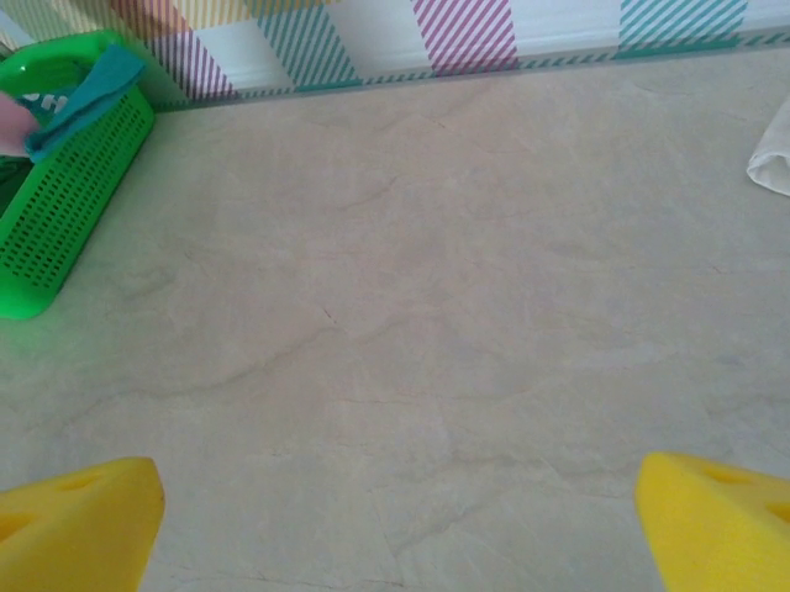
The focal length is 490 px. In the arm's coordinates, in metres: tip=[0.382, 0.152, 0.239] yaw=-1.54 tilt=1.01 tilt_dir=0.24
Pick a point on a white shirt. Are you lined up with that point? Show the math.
White shirt: pixel (772, 153)
Going straight down, the gripper lands at: (520, 542)
Error right in the image ≈ 0.188 m
Error up in the image ≈ 0.213 m
Image right, in the arm's axes = (cos(yaw), sin(yaw)) = (cos(-1.54), sin(-1.54)) = (0.031, -1.000)
Image up, in the arm's axes = (-sin(yaw), cos(yaw)) = (1.000, 0.031)
Move = error right × image right + error up × image up = 0.188 × (0.031, -1.000) + 0.213 × (1.000, 0.031) = (0.219, -0.181) m
Goal = tip + move = (0.382, 0.152) + (0.219, -0.181) = (0.601, -0.029) m
Length of the move = √(0.219² + (-0.181)²) = 0.284 m
Lined up (within 0.02 m)? 0.284 ≥ 0.02, so no
